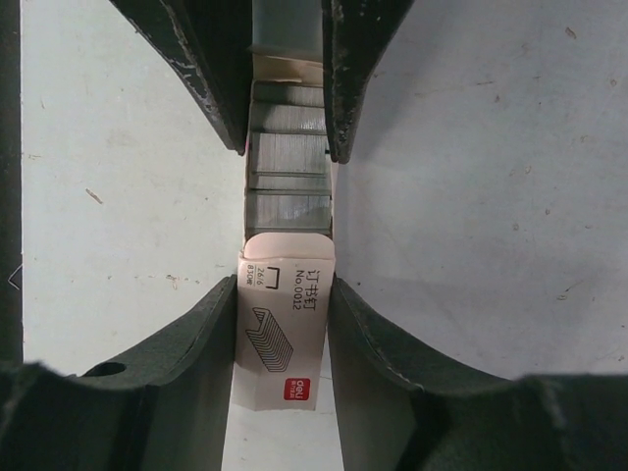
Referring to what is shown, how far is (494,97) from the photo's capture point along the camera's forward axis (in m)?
0.132

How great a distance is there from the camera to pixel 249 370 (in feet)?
0.449

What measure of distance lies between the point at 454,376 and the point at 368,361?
1.5cm

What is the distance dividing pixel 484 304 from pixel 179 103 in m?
0.126

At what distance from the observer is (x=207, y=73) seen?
0.087 metres

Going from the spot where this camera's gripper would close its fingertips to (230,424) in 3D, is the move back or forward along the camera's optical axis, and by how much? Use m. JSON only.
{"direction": "forward", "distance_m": 0.025}

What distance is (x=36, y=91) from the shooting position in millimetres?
127

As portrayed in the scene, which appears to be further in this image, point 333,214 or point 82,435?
point 333,214

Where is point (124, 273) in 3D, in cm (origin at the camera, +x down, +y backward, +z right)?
(1.4, -14.9, -6.9)

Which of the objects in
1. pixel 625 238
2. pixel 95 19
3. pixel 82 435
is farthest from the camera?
pixel 625 238

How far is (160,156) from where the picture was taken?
0.443 feet

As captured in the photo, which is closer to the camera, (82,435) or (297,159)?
(82,435)

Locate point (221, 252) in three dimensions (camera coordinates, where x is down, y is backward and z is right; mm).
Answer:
(6, -147, -33)

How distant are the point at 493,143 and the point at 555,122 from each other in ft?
0.064

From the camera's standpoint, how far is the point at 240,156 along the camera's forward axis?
12.6 cm

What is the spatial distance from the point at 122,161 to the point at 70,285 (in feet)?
0.174

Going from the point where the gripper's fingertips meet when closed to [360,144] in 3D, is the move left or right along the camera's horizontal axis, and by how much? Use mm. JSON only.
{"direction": "right", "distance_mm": 26}

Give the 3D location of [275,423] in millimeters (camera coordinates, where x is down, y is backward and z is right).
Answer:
(78, -174, -16)

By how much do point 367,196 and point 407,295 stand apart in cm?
4.0

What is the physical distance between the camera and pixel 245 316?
13.2cm

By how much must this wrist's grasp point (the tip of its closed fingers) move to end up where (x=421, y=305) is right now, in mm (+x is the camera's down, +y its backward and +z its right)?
(9, -7, 50)

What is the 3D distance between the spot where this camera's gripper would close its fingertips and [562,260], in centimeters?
9.8

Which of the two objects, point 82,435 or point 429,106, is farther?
point 429,106

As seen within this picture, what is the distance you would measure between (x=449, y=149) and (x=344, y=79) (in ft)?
0.210

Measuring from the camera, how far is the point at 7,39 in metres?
0.137

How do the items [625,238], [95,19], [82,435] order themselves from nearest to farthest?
[82,435] → [95,19] → [625,238]

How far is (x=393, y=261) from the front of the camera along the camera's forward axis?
0.492 ft
